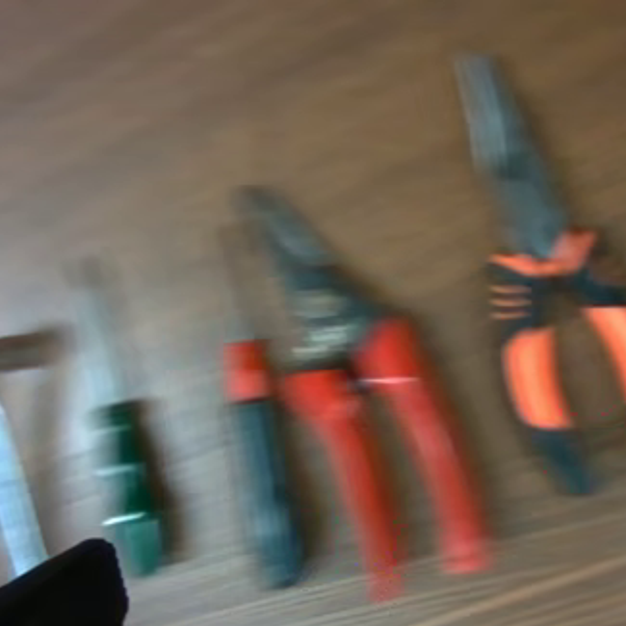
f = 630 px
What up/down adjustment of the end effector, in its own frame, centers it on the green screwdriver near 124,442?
Down by 7.3 cm

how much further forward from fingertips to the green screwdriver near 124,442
~14.6 cm

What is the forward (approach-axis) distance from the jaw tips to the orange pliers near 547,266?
~14.0 cm

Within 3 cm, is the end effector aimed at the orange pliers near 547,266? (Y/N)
N

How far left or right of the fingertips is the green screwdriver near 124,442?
Left by 11.7 cm

